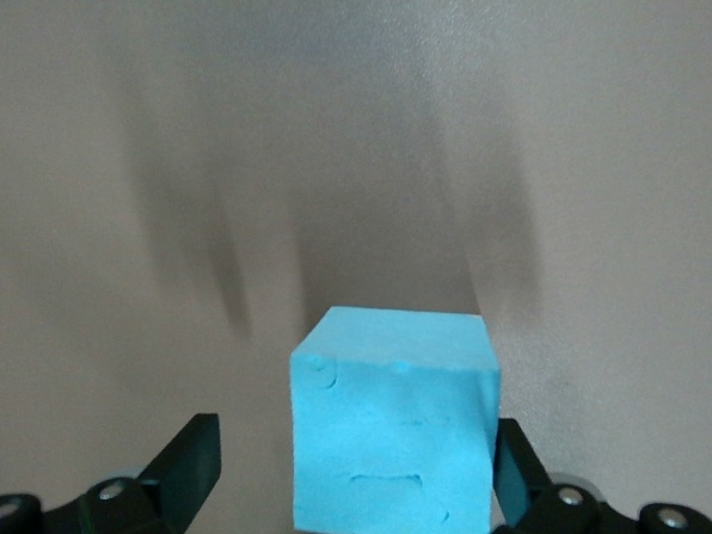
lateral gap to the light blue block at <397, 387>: Right by 0.014 m.
